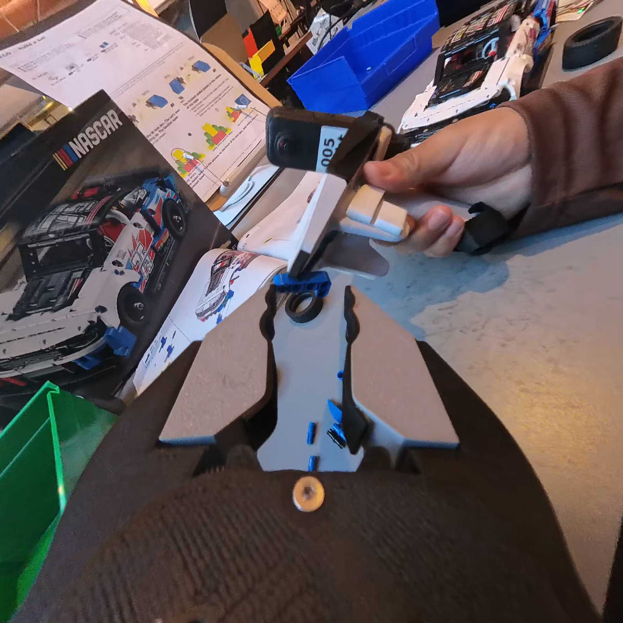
Q: Estimate the camera's range to pixel 253,190.
A. 135 millimetres
B. 634 millimetres
C. 293 millimetres
D. 1370 millimetres
A: B.
Q: Estimate the camera's range to pixel 514,102.
A. 116 millimetres
B. 170 millimetres
C. 53 millimetres
D. 78 millimetres
A: B.
Q: Estimate the camera's range to pixel 464,277.
A. 217 millimetres
B. 150 millimetres
A: A.
Q: Estimate the camera's range to pixel 413,77.
A. 1060 millimetres
B. 521 millimetres
A: B.
Q: Estimate the camera's range to pixel 216,168.
A. 907 millimetres
B. 1604 millimetres
C. 512 millimetres
D. 290 millimetres
A: C.
Q: Estimate the camera's range to pixel 387,359.
A. 86 millimetres
B. 42 millimetres
A: A.
Q: What's the spatial distance between pixel 253,190 and pixel 413,77?
A. 402 millimetres
B. 683 millimetres
C. 236 millimetres
A: A.
